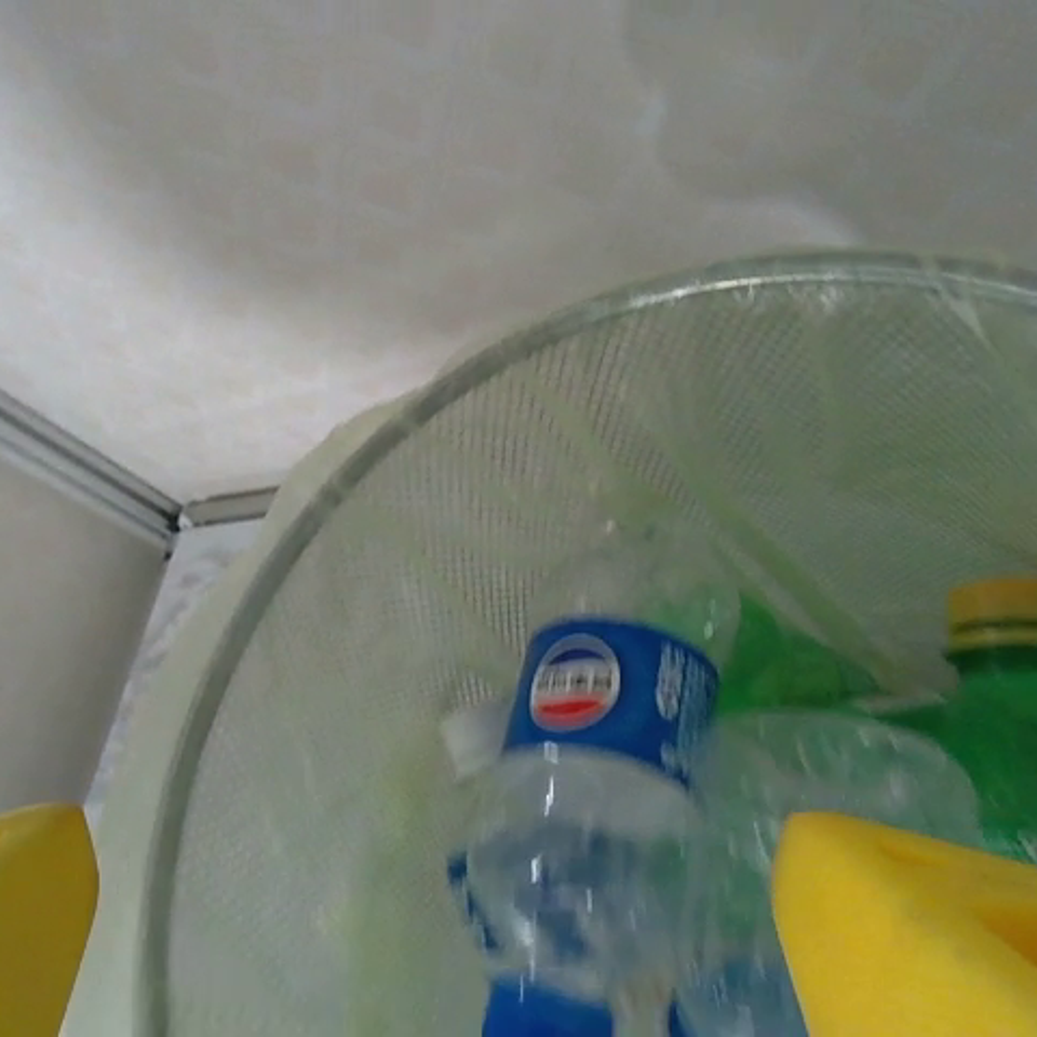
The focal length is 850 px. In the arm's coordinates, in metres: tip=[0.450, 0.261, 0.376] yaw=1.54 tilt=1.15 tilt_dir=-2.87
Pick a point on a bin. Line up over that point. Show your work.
Bin: pixel (368, 651)
Going straight down, the gripper lands at: (784, 1001)
Error right in the picture ~ -0.101 m
Error up in the picture ~ 0.104 m
Picture right, in the arm's axes = (cos(yaw), sin(yaw)) = (cos(1.54), sin(1.54)) = (0.031, 1.000)
Picture up, in the arm's axes = (-sin(yaw), cos(yaw)) = (-1.000, 0.031)
Move = error right * picture right + error up * picture up = -0.101 * (0.031, 1.000) + 0.104 * (-1.000, 0.031) = (-0.107, -0.098) m
Target = tip + move = (0.450, 0.261) + (-0.107, -0.098) = (0.343, 0.163) m
Length of the move = sqrt((-0.107)**2 + (-0.098)**2) = 0.145 m
Lined up to begin with (within 0.02 m)? 0.145 >= 0.02, so no
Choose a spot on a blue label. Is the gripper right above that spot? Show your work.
Blue label: pixel (603, 737)
Going straight down, the gripper lands at: (784, 1001)
Error right in the picture ~ -0.026 m
Error up in the picture ~ 0.060 m
Picture right, in the arm's axes = (cos(yaw), sin(yaw)) = (cos(1.54), sin(1.54)) = (0.031, 1.000)
Picture up, in the arm's axes = (-sin(yaw), cos(yaw)) = (-1.000, 0.031)
Move = error right * picture right + error up * picture up = -0.026 * (0.031, 1.000) + 0.060 * (-1.000, 0.031) = (-0.061, -0.024) m
Target = tip + move = (0.450, 0.261) + (-0.061, -0.024) = (0.389, 0.237) m
Length of the move = sqrt((-0.061)**2 + (-0.024)**2) = 0.066 m
Lined up (within 0.02 m)? 0.066 >= 0.02, so no
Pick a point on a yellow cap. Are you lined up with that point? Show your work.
Yellow cap: pixel (1012, 603)
Going straight down, the gripper lands at: (784, 1001)
Error right in the picture ~ 0.075 m
Error up in the picture ~ 0.096 m
Picture right, in the arm's axes = (cos(yaw), sin(yaw)) = (cos(1.54), sin(1.54)) = (0.031, 1.000)
Picture up, in the arm's axes = (-sin(yaw), cos(yaw)) = (-1.000, 0.031)
Move = error right * picture right + error up * picture up = 0.075 * (0.031, 1.000) + 0.096 * (-1.000, 0.031) = (-0.094, 0.078) m
Target = tip + move = (0.450, 0.261) + (-0.094, 0.078) = (0.356, 0.339) m
Length of the move = sqrt((-0.094)**2 + 0.078**2) = 0.122 m
Lined up (within 0.02 m)? 0.122 >= 0.02, so no
